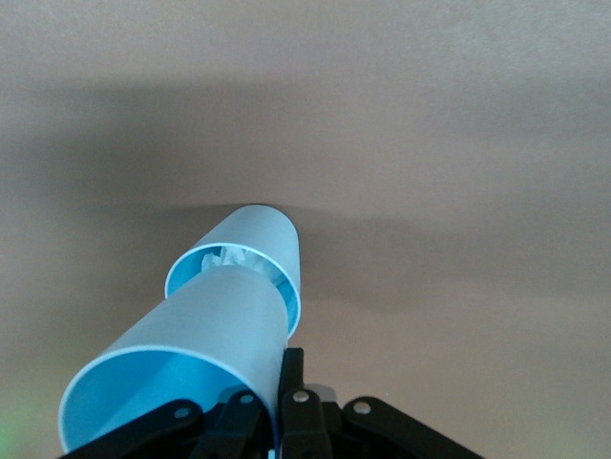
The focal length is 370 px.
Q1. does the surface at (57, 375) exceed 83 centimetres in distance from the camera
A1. No.

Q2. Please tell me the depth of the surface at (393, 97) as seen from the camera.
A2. 22.3 centimetres.

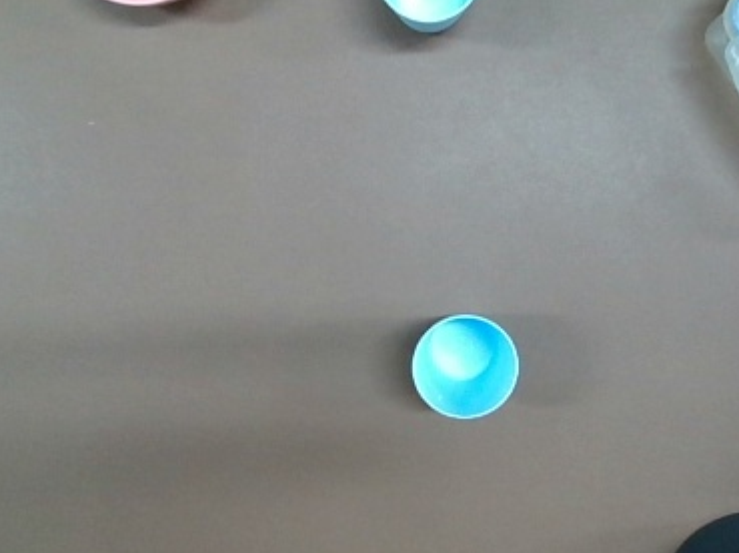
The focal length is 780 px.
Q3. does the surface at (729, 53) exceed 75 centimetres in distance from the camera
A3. No.

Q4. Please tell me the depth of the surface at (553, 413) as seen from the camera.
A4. 63.2 centimetres.

